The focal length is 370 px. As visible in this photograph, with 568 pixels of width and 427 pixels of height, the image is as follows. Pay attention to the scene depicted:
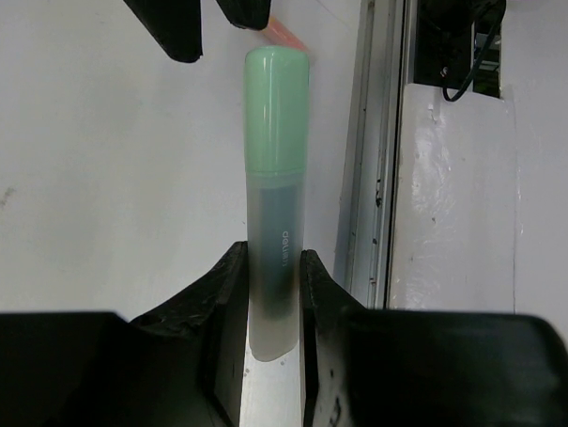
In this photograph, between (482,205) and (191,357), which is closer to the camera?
(191,357)

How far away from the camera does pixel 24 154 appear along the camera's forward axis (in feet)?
1.42

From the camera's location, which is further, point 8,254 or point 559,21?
point 559,21

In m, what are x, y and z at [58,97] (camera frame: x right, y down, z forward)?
(-0.273, -0.140, 0.446)

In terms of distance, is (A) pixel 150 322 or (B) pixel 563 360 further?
(A) pixel 150 322

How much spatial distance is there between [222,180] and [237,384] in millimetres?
337

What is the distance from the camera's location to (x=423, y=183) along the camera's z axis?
441mm

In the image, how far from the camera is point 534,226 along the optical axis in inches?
17.45

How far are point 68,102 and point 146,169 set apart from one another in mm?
130

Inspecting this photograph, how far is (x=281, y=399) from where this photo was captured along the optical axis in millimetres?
400

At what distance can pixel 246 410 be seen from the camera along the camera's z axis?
396mm

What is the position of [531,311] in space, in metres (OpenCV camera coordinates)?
(0.292, 0.116, 0.426)

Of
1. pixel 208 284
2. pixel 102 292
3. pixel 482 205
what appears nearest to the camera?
pixel 208 284

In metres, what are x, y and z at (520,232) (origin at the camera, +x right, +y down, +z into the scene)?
(0.289, 0.024, 0.441)

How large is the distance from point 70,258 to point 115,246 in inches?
1.97

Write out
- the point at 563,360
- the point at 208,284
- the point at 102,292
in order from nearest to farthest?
the point at 563,360 < the point at 208,284 < the point at 102,292

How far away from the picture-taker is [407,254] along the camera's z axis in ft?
1.40

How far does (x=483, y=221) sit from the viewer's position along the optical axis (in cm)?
43.8

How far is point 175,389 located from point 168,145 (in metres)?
0.41

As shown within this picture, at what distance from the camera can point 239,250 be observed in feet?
0.45

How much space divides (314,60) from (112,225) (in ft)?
1.04

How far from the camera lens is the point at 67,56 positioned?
17.93 inches

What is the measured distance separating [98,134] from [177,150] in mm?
98
